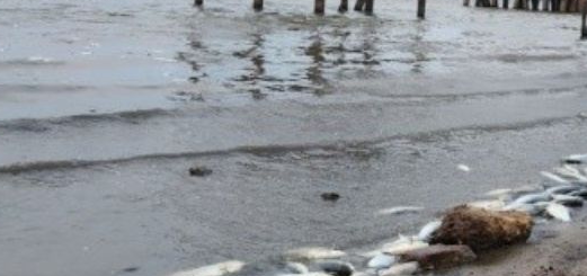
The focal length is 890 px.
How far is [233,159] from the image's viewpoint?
10.0 metres

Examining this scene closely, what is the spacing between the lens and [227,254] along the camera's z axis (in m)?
6.54

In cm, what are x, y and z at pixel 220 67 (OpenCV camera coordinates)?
(-151, -151, 1909)

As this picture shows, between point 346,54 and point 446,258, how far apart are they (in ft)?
56.5

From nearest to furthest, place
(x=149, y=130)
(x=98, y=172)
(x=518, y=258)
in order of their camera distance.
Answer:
(x=518, y=258) → (x=98, y=172) → (x=149, y=130)

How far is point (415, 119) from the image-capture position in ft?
43.4

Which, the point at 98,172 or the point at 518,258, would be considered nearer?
the point at 518,258

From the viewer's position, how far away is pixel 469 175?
9555mm

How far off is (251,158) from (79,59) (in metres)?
10.8

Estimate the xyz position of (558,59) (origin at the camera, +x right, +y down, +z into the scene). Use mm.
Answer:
(7540, -2244, 24547)

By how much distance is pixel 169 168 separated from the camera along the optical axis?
947 centimetres

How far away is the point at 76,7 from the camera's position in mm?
42102

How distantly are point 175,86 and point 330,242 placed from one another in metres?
9.54

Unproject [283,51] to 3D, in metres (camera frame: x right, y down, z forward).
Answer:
(-0.23, -2.26, 23.25)

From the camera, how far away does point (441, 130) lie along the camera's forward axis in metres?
12.4

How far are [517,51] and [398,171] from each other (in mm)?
18667

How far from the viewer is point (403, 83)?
17.5 m

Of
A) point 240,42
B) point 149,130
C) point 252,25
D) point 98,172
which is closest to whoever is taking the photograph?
point 98,172

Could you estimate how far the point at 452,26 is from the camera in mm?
40500

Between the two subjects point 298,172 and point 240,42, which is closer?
point 298,172

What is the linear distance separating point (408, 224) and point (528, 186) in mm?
2023

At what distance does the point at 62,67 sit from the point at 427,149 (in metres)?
9.68
